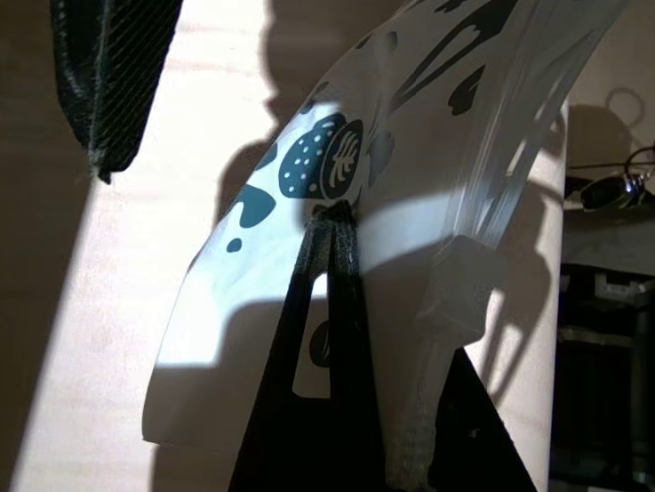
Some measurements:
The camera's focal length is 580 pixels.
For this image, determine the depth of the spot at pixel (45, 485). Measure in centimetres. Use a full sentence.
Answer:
Relative to the camera, the spot at pixel (45, 485) sits at a depth of 21.0 cm.
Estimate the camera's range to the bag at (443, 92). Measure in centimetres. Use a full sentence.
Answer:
The camera's distance to the bag at (443, 92) comes out to 10.3 cm.
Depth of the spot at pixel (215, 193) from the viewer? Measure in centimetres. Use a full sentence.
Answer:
The depth of the spot at pixel (215, 193) is 24.2 cm.
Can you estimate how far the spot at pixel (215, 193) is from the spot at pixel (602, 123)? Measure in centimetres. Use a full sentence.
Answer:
In the real scene, the spot at pixel (602, 123) and the spot at pixel (215, 193) are separated by 109.8 cm, point to point.
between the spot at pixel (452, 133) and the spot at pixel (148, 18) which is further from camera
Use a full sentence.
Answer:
Of the pair the spot at pixel (452, 133) and the spot at pixel (148, 18), the one farther out is the spot at pixel (452, 133).
